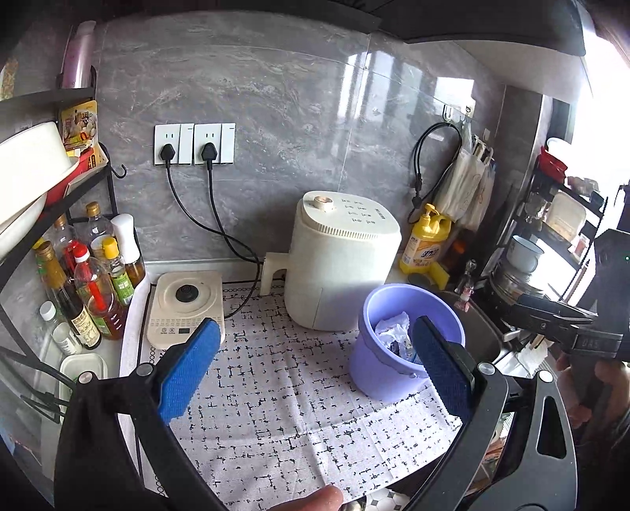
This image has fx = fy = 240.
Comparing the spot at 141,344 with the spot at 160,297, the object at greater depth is the spot at 160,297.
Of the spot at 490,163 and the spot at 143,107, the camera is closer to the spot at 143,107.
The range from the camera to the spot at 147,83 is 30.2 cm.
